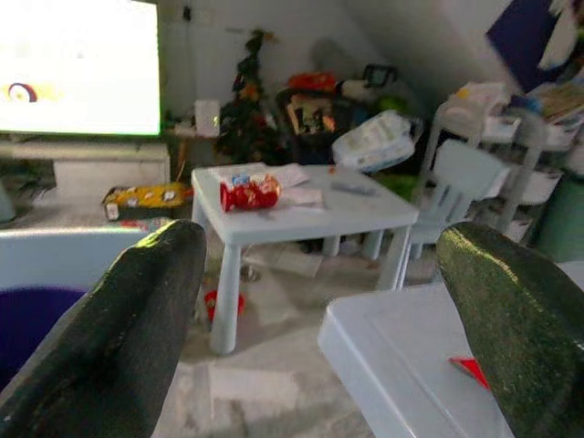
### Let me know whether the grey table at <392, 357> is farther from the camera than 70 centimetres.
no

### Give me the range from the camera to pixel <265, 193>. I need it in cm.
114.1

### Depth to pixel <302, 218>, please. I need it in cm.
117.0

